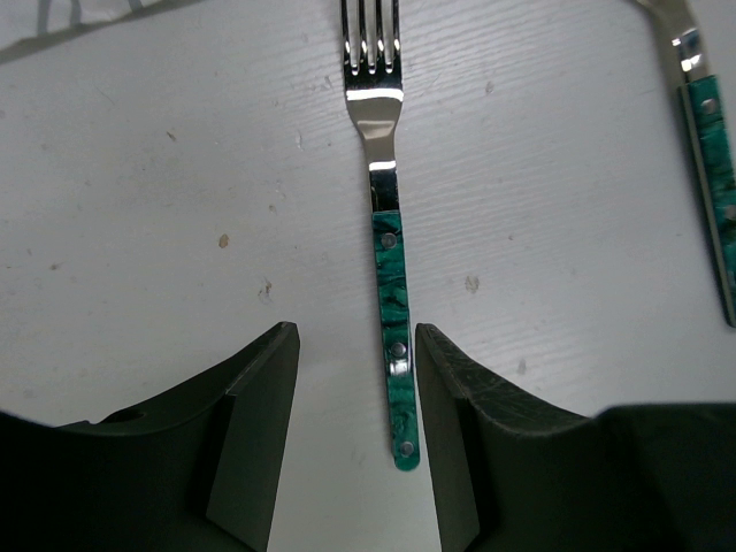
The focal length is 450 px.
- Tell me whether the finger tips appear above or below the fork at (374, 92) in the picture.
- Below.
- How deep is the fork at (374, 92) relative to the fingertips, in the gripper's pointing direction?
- 96 millimeters.
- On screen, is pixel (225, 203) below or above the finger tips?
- Above.
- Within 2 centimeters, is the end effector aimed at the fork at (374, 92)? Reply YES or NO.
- NO.
